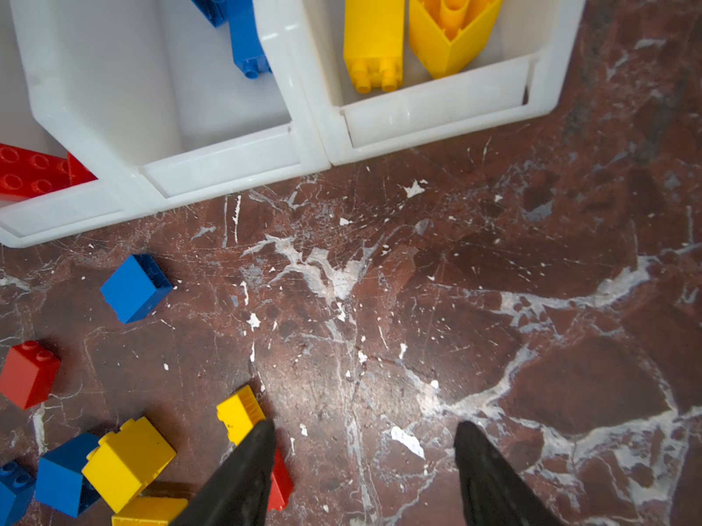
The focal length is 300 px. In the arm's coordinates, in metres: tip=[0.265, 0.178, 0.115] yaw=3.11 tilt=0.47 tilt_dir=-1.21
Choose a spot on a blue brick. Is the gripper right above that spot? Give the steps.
Blue brick: at (66, 490)
Spot straight below the gripper: (389, 338)
Offset right in the image ≈ -0.233 m
Offset up in the image ≈ -0.107 m
Image right, in the arm's axes = (cos(yaw), sin(yaw)) = (cos(3.11), sin(3.11)) = (-1.000, 0.032)
Image up, in the arm's axes = (-sin(yaw), cos(yaw)) = (-0.032, -1.000)
Move = offset right · image right + offset up · image up = -0.233 · (-1.000, 0.032) + (-0.107) · (-0.032, -1.000) = (0.236, 0.100) m
Goal = tip + move = (0.265, 0.178) + (0.236, 0.100) = (0.501, 0.278) m
Length of the move = √(0.236² + 0.100²) = 0.256 m
Lined up (within 0.02 m)? 0.256 ≥ 0.02, so no
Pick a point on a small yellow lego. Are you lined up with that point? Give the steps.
Small yellow lego: at (238, 411)
Spot straight below the gripper: (389, 338)
Offset right in the image ≈ -0.103 m
Offset up in the image ≈ -0.048 m
Image right, in the arm's axes = (cos(yaw), sin(yaw)) = (cos(3.11), sin(3.11)) = (-1.000, 0.032)
Image up, in the arm's axes = (-sin(yaw), cos(yaw)) = (-0.032, -1.000)
Move = offset right · image right + offset up · image up = -0.103 · (-1.000, 0.032) + (-0.048) · (-0.032, -1.000) = (0.105, 0.045) m
Goal = tip + move = (0.265, 0.178) + (0.105, 0.045) = (0.370, 0.223) m
Length of the move = √(0.105² + 0.045²) = 0.114 m
Lined up (within 0.02 m)? 0.114 ≥ 0.02, so no
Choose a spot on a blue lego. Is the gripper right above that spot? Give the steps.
Blue lego: at (136, 287)
Spot straight below the gripper: (389, 338)
Offset right in the image ≈ -0.181 m
Offset up in the image ≈ 0.030 m
Image right, in the arm's axes = (cos(yaw), sin(yaw)) = (cos(3.11), sin(3.11)) = (-1.000, 0.032)
Image up, in the arm's axes = (-sin(yaw), cos(yaw)) = (-0.032, -1.000)
Move = offset right · image right + offset up · image up = -0.181 · (-1.000, 0.032) + 0.030 · (-0.032, -1.000) = (0.180, -0.036) m
Goal = tip + move = (0.265, 0.178) + (0.180, -0.036) = (0.445, 0.142) m
Length of the move = √(0.180² + (-0.036)²) = 0.184 m
Lined up (within 0.02 m)? 0.184 ≥ 0.02, so no
